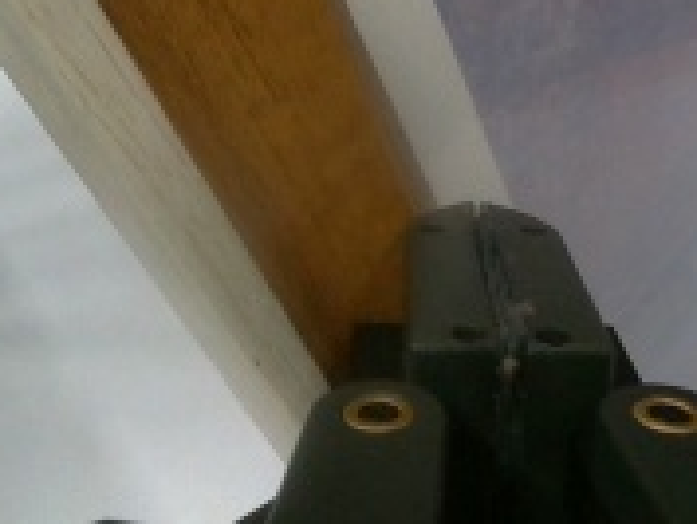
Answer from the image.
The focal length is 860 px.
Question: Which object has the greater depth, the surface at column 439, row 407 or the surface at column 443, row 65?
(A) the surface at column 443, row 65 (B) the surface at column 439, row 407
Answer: A

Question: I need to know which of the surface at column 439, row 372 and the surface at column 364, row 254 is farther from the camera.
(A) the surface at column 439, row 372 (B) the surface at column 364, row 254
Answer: B

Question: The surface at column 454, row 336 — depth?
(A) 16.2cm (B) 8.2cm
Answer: B

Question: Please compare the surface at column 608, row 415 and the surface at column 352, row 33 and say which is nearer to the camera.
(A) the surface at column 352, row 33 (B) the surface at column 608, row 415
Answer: B

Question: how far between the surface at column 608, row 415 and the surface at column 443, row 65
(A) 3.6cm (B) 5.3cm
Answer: B

